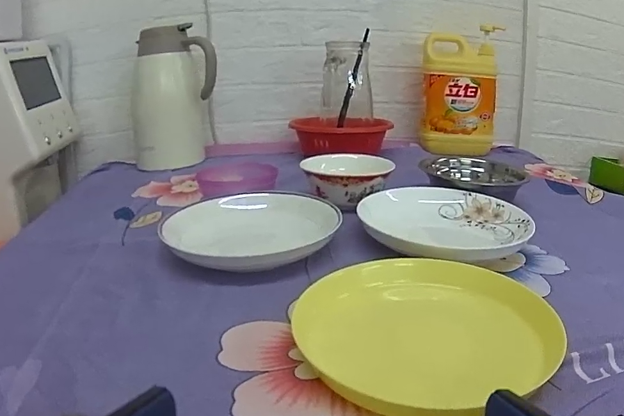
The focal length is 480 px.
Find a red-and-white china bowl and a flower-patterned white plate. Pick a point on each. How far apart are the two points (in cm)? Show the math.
Red-and-white china bowl: at (348, 178), depth: about 51.5 cm
Flower-patterned white plate: at (444, 223), depth: about 50.6 cm
Difference across the image: about 11.5 cm
Depth difference = 51.5 - 50.6 = 0.9 cm
Straight-line distance = sqrt(difference across the image^2 + depth difference^2) = sqrt(11.5^2 + 0.9^2) = 11.5 cm
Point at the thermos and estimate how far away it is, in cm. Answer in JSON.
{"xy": [171, 96], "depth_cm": 73.0}
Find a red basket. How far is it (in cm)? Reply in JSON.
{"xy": [340, 133], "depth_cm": 74.8}
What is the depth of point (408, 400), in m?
0.262
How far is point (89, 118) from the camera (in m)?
0.834
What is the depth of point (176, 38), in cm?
71.1
